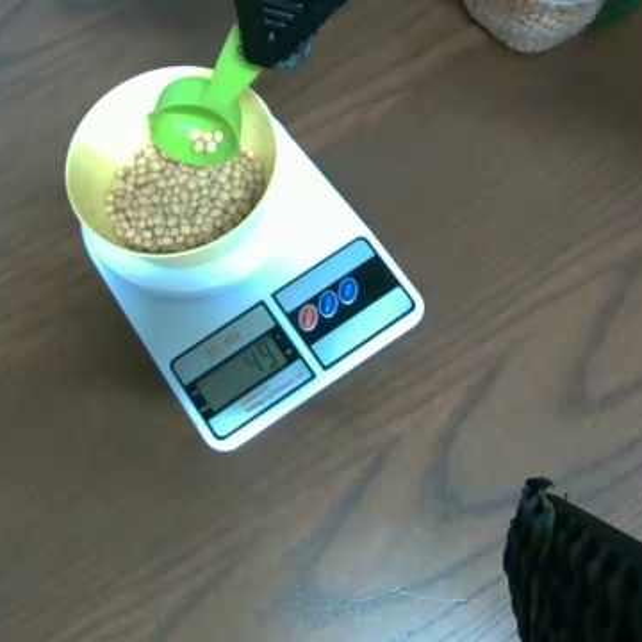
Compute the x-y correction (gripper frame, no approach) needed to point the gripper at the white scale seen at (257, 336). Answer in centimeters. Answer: right 0.8 cm, down 8.5 cm
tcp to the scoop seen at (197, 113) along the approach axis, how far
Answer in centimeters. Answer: 21.3 cm
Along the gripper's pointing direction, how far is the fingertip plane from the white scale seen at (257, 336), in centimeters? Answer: 23.1 cm
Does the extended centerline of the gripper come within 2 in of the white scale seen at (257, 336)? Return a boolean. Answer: false
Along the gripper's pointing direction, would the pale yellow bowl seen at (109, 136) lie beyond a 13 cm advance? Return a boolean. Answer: true
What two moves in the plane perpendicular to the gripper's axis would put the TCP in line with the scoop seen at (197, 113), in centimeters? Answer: left 2.2 cm, up 4.1 cm
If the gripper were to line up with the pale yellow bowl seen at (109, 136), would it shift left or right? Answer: left
